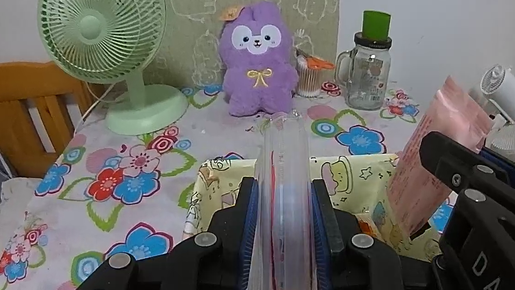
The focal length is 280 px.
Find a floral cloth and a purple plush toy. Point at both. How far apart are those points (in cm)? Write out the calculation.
Floral cloth: pixel (130, 187), depth ~ 34.6 cm
Purple plush toy: pixel (258, 63), depth ~ 48.9 cm
Offset across the image ~ 25.5 cm
Depth offset = 48.9 - 34.6 = 14.3 cm
Distance = sqrt(offset across the image**2 + depth offset**2) = sqrt(25.5**2 + 14.3**2) = 29.2 cm
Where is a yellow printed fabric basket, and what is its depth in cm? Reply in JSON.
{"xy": [222, 182], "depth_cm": 26.5}
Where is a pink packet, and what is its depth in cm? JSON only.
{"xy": [419, 181], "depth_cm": 14.1}
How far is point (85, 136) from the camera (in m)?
0.441
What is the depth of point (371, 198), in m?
0.285
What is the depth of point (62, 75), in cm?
51.7
